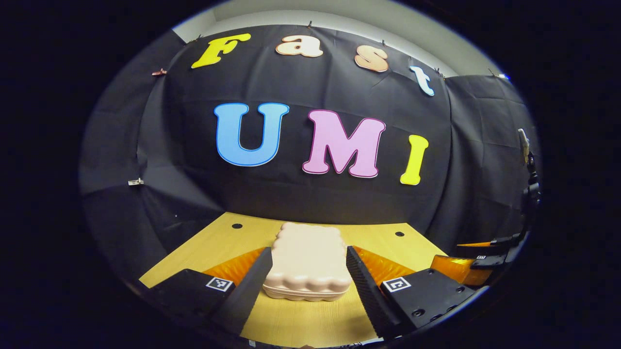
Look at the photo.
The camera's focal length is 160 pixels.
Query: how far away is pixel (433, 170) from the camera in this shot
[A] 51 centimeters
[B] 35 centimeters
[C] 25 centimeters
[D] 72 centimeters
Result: D
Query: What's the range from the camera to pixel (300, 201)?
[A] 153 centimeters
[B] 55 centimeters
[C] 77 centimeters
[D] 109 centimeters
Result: C
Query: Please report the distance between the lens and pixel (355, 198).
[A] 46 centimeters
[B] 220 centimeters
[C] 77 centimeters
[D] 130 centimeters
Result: C
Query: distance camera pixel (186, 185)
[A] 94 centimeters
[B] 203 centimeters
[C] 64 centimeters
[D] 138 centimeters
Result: C
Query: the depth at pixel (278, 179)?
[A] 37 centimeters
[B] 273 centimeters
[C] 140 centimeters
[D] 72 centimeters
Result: D
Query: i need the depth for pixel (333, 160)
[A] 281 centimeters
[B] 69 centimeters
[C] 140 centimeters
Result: B
